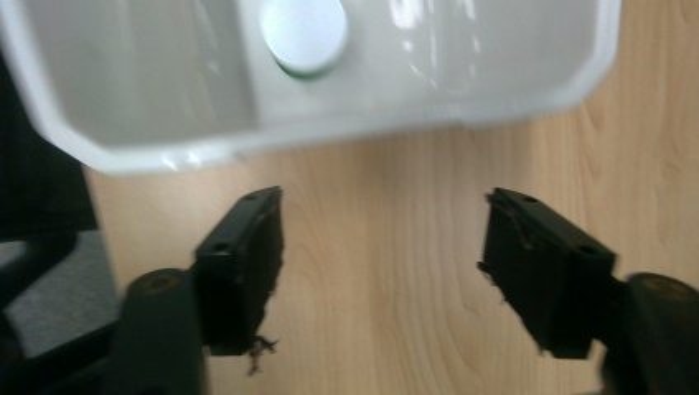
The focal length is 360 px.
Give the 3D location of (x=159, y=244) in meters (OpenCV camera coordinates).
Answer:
(-0.126, 0.032, 0.237)

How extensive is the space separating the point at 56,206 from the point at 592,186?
0.466 metres

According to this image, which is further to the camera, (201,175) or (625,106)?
(625,106)

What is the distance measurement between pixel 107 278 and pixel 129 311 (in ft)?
3.272

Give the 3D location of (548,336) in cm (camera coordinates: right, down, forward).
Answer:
(4.3, 3.1, 7.8)

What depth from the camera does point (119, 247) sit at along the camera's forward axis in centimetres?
23.4

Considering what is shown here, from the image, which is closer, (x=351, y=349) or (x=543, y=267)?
(x=543, y=267)

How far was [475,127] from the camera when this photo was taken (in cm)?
24.7

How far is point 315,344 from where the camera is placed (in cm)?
26.8

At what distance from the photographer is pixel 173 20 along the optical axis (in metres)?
0.212

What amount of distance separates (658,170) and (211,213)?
1.079ft

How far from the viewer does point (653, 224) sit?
27.9 cm

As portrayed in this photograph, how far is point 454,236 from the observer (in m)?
0.262

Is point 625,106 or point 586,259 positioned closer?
point 586,259

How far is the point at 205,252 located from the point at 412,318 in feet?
0.758

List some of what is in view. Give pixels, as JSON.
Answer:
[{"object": "bottle cap", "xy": [304, 32]}]

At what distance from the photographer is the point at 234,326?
7.5 centimetres

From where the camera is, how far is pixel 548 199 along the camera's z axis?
26.5 cm
